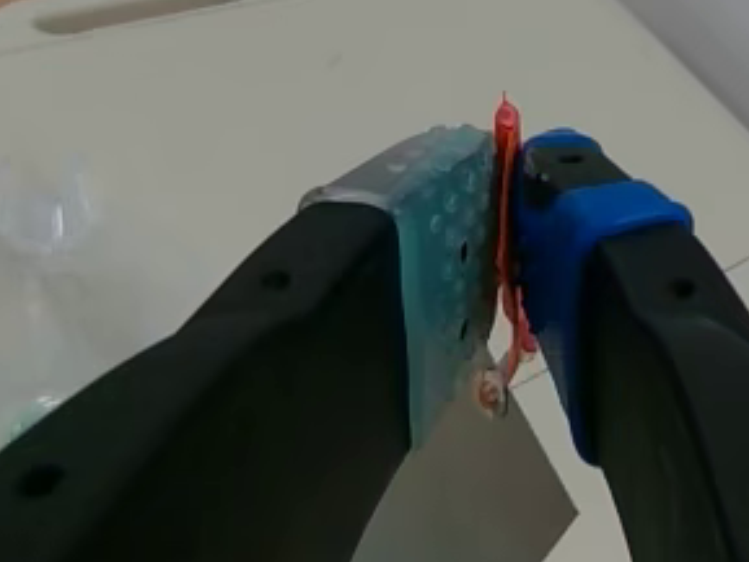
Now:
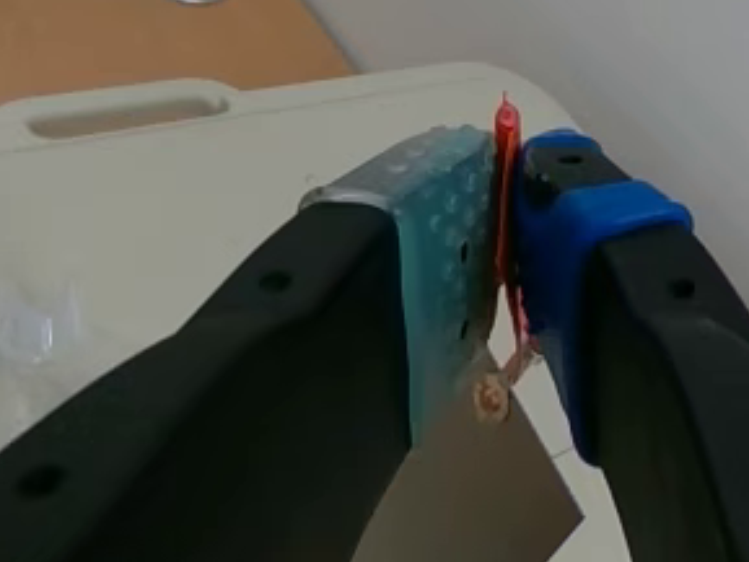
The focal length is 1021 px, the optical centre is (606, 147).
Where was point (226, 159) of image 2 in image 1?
[245, 47]
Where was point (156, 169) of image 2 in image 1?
[172, 60]
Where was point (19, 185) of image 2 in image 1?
[28, 83]
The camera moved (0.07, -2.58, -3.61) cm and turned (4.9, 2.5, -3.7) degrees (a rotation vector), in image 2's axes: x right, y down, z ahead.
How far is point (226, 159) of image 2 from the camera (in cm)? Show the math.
Match in image 1: (245, 47)
Lens distortion: small
Corrected for the turn = (245, 47) rotated by (-4.9, -2.5, 3.7) degrees = (201, 109)
Shift in y = 109 - 159 = -50 px
Pixels from centre = 109 - 147 = -38 px
Depth = (focal length * move down - pixels from centre * move ahead) / shift = (1021 * (-2.58) - (-38) * (-3.61)) / (-50) = (-2634.18 - 137.18) / (-50) = -2771.36 / (-50) = 55.4 cm
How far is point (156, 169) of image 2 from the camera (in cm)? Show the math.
Match in image 1: (172, 60)
Lens distortion: small
Corrected for the turn = (172, 60) rotated by (-4.9, -2.5, 3.7) degrees = (124, 117)
Shift in y = 117 - 169 = -52 px
Pixels from centre = 117 - 147 = -30 px
Depth = (focal length * move down - pixels from centre * move ahead) / shift = (1021 * (-2.58) - (-30) * (-3.61)) / (-52) = (-2634.18 - 108.3) / (-52) = -2742.48 / (-52) = 52.7 cm
